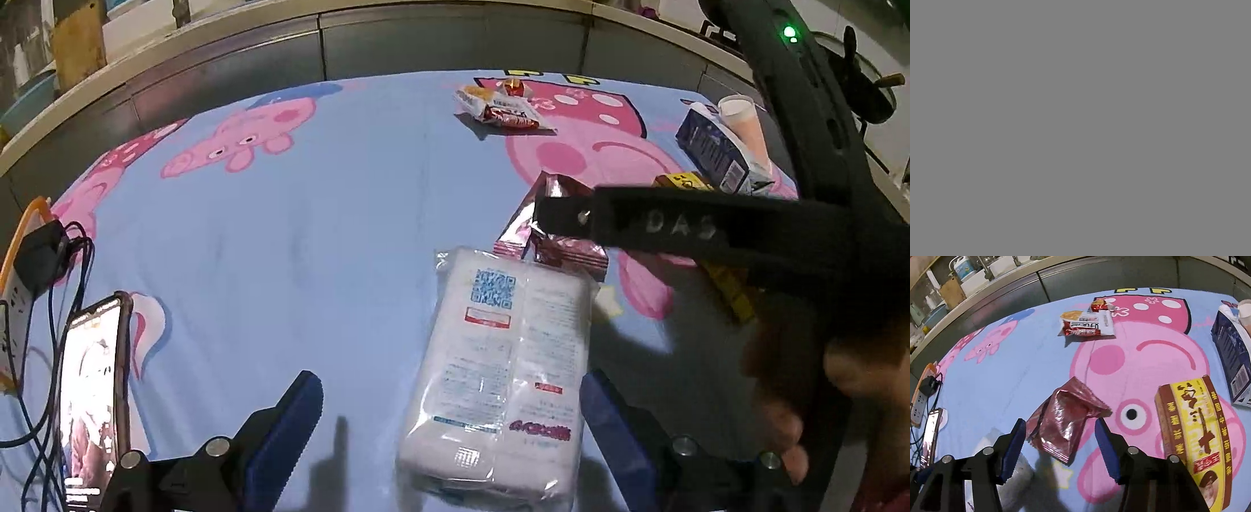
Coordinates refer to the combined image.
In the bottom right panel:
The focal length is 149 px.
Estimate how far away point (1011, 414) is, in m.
0.177
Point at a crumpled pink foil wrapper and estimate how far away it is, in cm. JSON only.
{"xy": [1066, 418], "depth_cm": 12.6}
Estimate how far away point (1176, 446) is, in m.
0.073
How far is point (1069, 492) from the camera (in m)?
0.104
